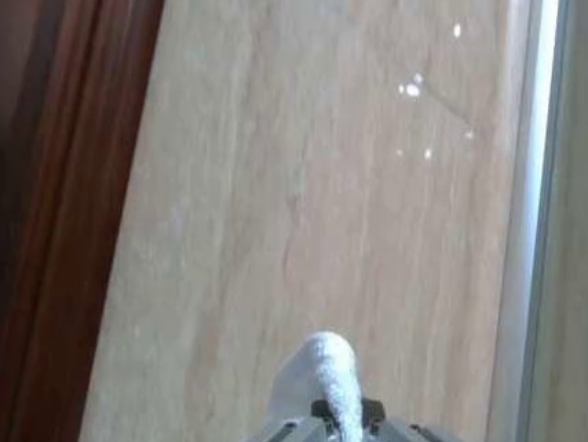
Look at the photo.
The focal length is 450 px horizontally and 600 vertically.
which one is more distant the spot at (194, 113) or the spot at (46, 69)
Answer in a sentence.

The spot at (194, 113) is farther.

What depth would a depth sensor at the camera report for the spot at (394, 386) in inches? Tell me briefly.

About 19.0 inches.

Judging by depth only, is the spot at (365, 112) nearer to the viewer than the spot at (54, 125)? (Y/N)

N

